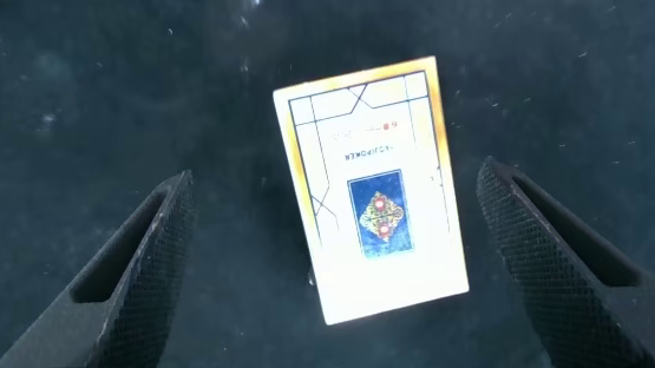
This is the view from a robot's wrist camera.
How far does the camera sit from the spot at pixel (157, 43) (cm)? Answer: 14.2 centimetres
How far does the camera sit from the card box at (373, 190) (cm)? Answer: 14.4 centimetres
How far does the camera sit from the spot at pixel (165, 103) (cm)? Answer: 14.7 centimetres
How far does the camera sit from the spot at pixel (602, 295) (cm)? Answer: 7.2 centimetres
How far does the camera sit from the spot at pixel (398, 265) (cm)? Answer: 15.0 centimetres
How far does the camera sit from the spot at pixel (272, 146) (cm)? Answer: 15.5 centimetres
